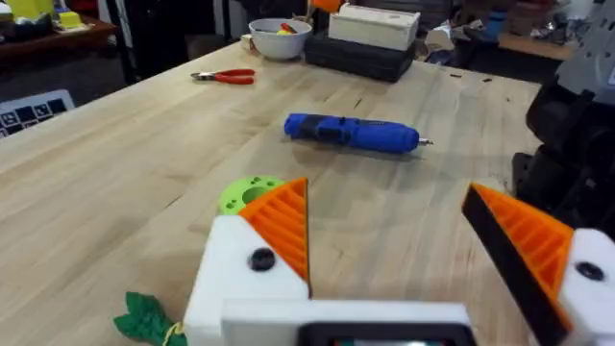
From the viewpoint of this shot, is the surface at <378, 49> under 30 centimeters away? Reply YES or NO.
NO
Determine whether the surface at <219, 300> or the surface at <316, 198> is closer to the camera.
surface at <219, 300>
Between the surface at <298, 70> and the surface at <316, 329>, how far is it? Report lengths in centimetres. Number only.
77.0
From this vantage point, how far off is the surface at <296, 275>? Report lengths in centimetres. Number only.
12.8
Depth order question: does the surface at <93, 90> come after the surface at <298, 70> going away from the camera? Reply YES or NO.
YES
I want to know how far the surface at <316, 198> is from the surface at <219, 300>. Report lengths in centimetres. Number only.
33.4
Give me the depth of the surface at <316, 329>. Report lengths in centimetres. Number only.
10.2
